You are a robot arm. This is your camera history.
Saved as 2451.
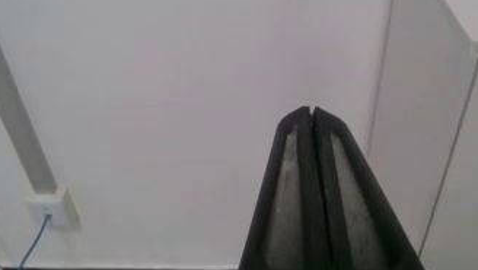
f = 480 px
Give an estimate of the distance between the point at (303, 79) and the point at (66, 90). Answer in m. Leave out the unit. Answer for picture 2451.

0.399

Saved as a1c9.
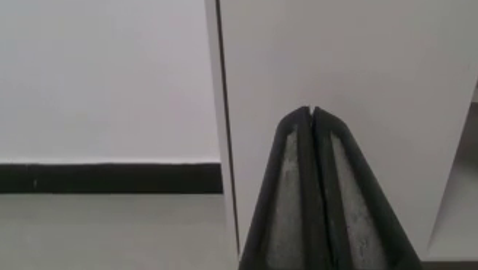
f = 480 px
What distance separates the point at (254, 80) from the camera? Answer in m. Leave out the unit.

0.498

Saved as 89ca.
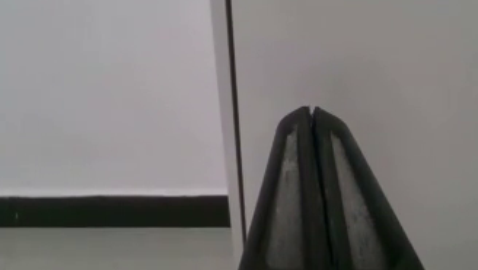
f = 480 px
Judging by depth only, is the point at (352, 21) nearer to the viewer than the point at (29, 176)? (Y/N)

Y

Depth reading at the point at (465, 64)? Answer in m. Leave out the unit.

0.340

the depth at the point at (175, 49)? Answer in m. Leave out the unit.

0.685

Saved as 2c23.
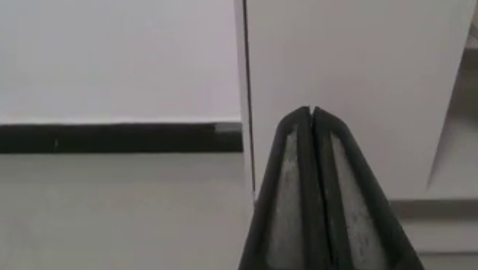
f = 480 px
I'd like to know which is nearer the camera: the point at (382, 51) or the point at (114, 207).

point at (382, 51)

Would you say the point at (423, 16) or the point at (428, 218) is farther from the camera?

point at (428, 218)

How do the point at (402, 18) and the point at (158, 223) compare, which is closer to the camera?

point at (402, 18)

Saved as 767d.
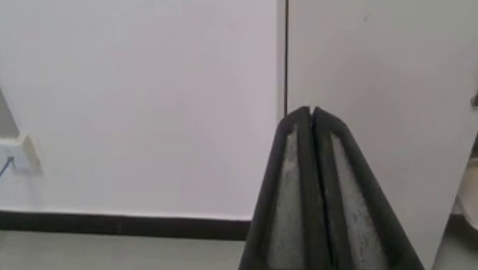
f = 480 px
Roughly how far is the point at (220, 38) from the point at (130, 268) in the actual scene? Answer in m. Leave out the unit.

0.676

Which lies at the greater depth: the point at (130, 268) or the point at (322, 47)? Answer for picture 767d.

point at (130, 268)

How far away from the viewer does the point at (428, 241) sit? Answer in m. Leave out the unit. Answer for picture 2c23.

0.846

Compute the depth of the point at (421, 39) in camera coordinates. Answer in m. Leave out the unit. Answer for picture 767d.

0.565

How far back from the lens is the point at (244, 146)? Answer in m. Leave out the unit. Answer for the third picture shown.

0.391

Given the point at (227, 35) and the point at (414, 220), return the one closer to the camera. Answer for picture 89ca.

point at (227, 35)

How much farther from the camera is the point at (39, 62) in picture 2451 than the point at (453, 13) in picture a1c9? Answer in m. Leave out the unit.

0.348

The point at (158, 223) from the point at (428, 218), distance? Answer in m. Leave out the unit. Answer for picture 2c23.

0.522

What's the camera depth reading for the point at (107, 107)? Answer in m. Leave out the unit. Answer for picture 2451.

0.842

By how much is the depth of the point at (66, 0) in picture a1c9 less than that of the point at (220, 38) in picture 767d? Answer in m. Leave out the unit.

0.152

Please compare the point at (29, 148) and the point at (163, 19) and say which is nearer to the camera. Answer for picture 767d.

point at (163, 19)

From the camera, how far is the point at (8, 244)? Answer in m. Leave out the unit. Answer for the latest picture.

1.343

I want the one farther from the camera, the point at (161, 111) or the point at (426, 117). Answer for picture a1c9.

point at (161, 111)

